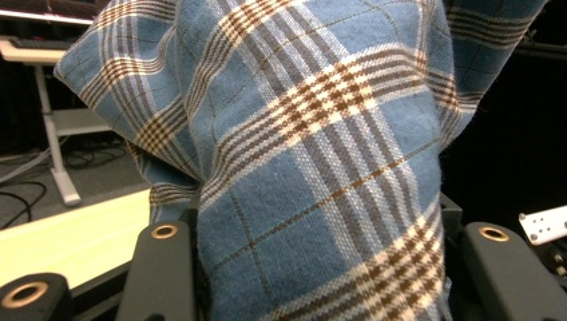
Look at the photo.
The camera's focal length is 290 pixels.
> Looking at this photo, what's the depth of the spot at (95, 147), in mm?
about 2111 millimetres
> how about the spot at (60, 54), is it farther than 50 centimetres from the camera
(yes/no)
yes
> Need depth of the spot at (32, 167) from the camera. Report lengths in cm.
about 178.0 centimetres
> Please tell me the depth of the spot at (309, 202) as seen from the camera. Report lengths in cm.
about 6.0 centimetres
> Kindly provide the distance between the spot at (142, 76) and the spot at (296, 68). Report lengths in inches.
about 2.9 inches
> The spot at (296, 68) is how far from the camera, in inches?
about 2.7 inches
